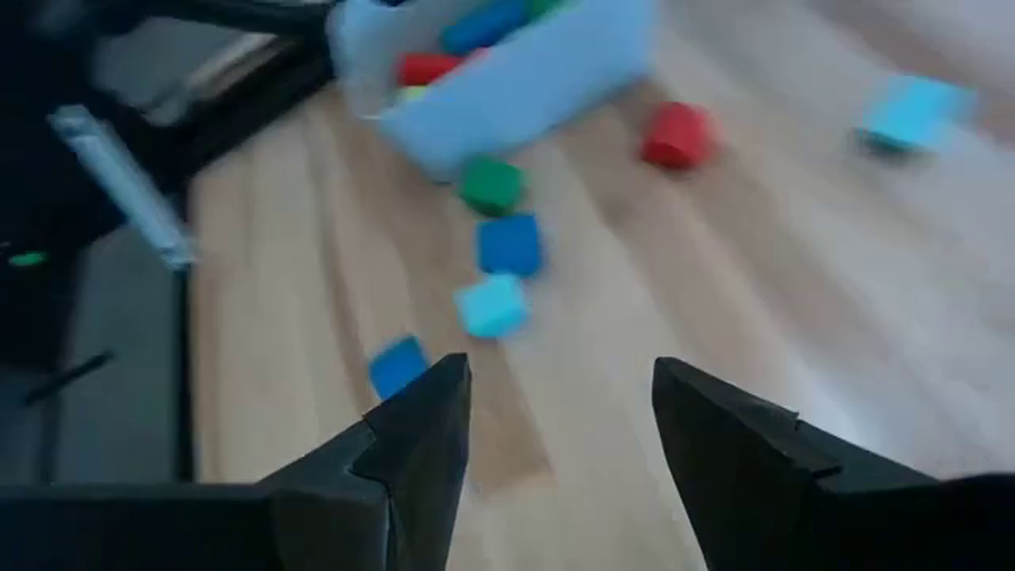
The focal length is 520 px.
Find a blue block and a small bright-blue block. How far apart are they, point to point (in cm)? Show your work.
Blue block: at (400, 365), depth ≈ 30.3 cm
Small bright-blue block: at (509, 248), depth ≈ 30.5 cm
Difference in the image plane ≈ 9.4 cm
Depth difference = 30.5 - 30.3 = 0.2 cm
Distance = √(difference in the image plane² + depth difference²) = √(9.4² + 0.2²) = 9.4 cm
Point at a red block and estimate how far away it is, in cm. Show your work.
Position in the image: (677, 148)
Edge pixels: (648, 129), (714, 145)
Apparent span = √((714 - 648)² + (145 - 129)²) = 68 px
Actual span ≈ 4.2 cm
Distance = focal length × actual span / apparent span = 520 × 4.2 / 68 = 32.1 cm
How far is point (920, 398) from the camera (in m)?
0.217
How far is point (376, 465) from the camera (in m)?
0.063
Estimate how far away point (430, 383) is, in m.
0.091
